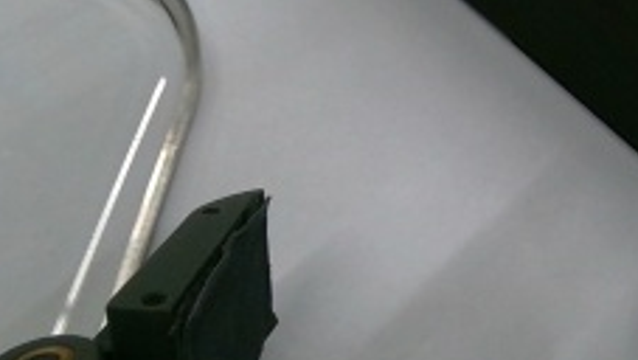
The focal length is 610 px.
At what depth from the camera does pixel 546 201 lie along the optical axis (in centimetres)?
13.6

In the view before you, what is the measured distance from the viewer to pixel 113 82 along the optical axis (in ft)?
0.493

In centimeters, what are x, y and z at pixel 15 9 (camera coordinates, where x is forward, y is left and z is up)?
(16.0, 7.2, 4.1)

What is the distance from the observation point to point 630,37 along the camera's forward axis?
12.4 cm

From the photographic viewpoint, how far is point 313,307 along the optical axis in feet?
0.411

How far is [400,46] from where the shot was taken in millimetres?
156

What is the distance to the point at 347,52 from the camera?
0.510ft

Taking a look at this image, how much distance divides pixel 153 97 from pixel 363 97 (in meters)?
0.049

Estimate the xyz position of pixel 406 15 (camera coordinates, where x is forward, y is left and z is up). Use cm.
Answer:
(16.1, -2.3, 4.3)

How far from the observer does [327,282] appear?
128mm

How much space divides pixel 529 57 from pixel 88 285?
11.7cm

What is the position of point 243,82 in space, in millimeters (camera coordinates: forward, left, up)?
(151, 17, 23)

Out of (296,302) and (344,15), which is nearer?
(296,302)

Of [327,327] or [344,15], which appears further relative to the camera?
[344,15]

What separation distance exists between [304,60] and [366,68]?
1.5 cm

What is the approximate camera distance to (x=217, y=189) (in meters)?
0.138

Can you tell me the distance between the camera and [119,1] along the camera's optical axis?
162mm

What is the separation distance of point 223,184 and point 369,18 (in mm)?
59

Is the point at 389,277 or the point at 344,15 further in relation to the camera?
the point at 344,15
